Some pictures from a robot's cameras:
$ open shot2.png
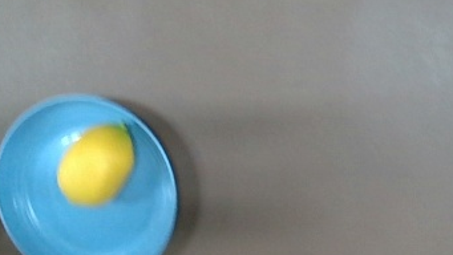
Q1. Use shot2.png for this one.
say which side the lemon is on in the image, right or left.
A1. Left

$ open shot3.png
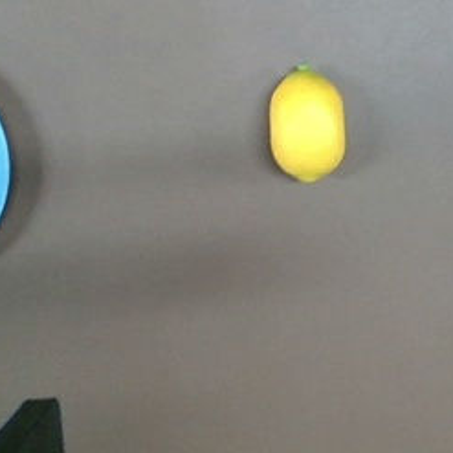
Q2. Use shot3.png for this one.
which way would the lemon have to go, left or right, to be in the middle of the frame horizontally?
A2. Left

